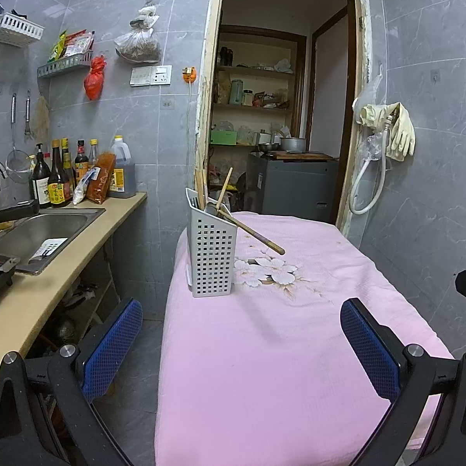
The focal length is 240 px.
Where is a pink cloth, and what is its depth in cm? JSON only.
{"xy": [263, 381], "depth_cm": 26.0}
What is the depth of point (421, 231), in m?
0.73
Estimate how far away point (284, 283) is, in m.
0.47
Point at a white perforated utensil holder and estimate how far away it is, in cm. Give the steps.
Pixel: (211, 236)
Opposite edges: (188, 242), (235, 240)
Apparent size = √((235 − 188)² + (242 − 240)²) = 47 px
Physical size ≈ 7.4 cm
Distance = focal length × physical size ÷ apparent size = 240 × 7.4 ÷ 47 = 37.8 cm
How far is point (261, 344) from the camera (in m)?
0.32
